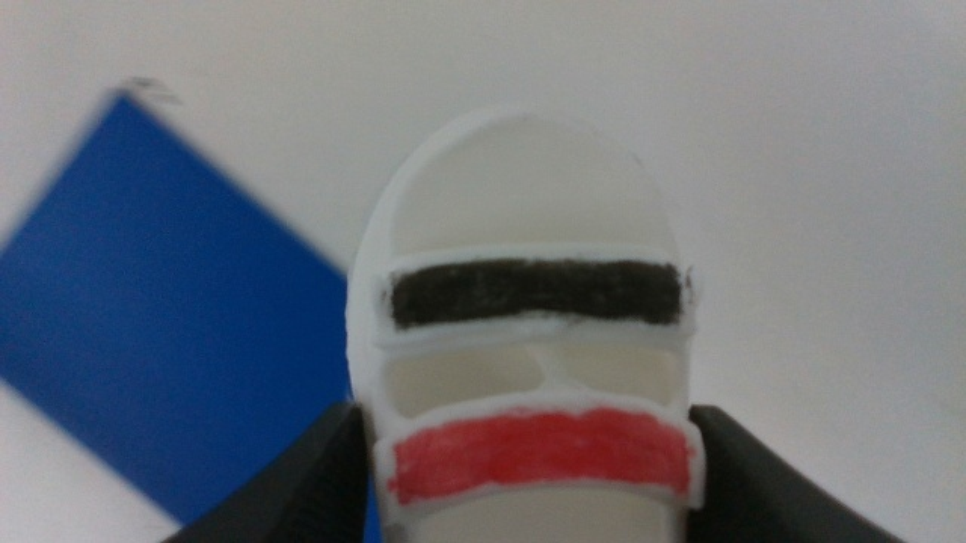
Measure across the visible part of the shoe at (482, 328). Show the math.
Actual size ≈ 11.0 cm
Endpoints: (347, 328), (693, 328)
Apparent size = 693 - 347 = 346 px
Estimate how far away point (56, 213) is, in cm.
21.9
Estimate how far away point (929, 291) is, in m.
0.217
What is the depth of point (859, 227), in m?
0.216
